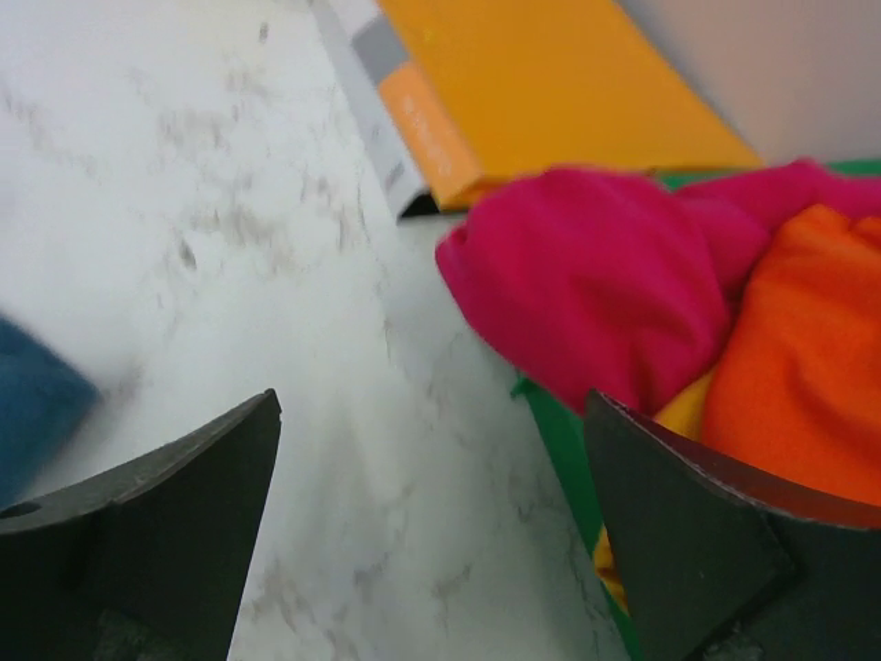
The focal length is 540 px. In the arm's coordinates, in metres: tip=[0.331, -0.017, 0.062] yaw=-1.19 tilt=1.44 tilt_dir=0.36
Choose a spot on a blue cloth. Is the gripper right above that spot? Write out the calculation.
Blue cloth: at (47, 398)
Spot straight below the gripper: (402, 474)
Gap right in the image ~ -0.113 m
Gap up in the image ~ 0.008 m
Image right, in the arm's axes = (cos(yaw), sin(yaw)) = (cos(-1.19), sin(-1.19)) = (0.372, -0.928)
Image up, in the arm's axes = (-sin(yaw), cos(yaw)) = (0.928, 0.372)
Move = gap right * image right + gap up * image up = -0.113 * (0.372, -0.928) + 0.008 * (0.928, 0.372) = (-0.035, 0.108) m
Target = tip + move = (0.331, -0.017) + (-0.035, 0.108) = (0.296, 0.091) m
Length of the move = sqrt((-0.035)**2 + 0.108**2) = 0.114 m
Lined up (within 0.02 m)? 0.114 >= 0.02, so no
